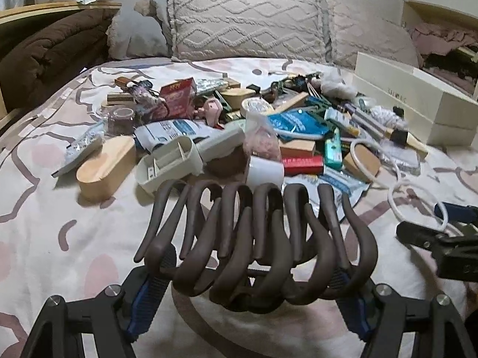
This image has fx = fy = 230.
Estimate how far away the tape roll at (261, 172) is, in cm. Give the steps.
Real size ≈ 3.0 cm
Opposite edges: (245, 171), (282, 179)
Size in pixels = √((282 − 245)² + (179 − 171)²) = 38 px
Distance = focal length × real size ÷ size in pixels = 230 × 3.0 ÷ 38 = 18.2 cm
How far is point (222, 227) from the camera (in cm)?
8.8
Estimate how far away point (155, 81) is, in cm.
47.1
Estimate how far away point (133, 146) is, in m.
0.218
